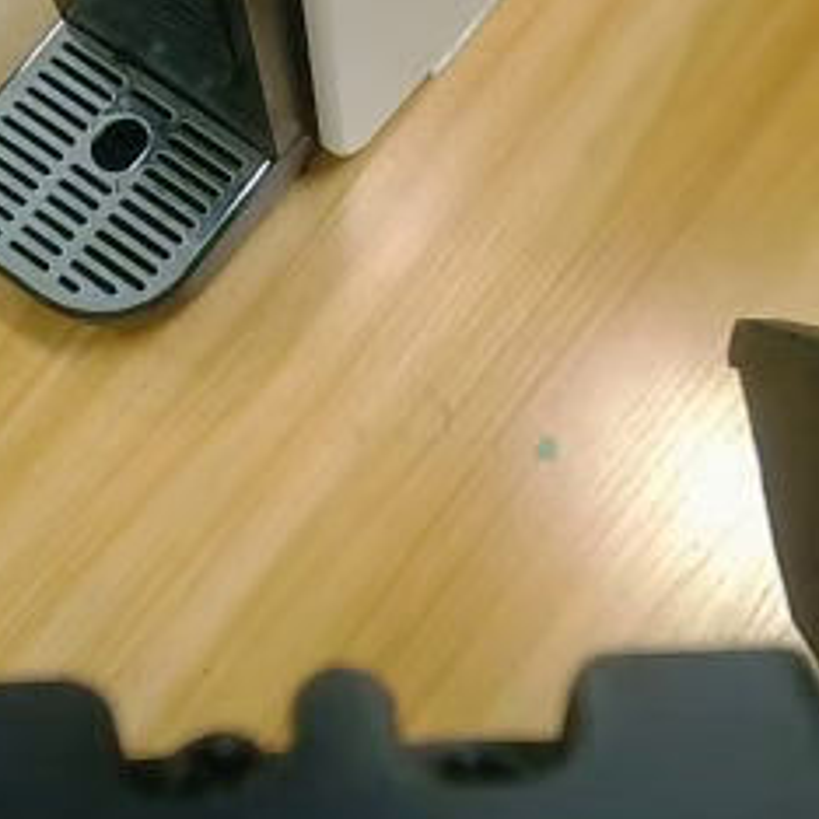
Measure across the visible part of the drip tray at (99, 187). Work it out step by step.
Actual span ~ 7.4 cm
Edges: (28, 290), (169, 89)
Span in pixels = sqrt((169 - 28)**2 + (290 - 89)**2) = 246 px
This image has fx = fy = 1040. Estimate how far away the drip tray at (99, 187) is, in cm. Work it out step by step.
Depth = focal length * actual span / span in pixels = 1040 * 7.4 / 246 = 31.3 cm
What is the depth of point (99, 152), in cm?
31.2
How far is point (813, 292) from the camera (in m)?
0.321
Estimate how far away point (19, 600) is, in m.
0.312
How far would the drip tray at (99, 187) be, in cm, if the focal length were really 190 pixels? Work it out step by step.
Depth = focal length * actual span / span in pixels = 190 * 7.4 / 246 = 5.7 cm
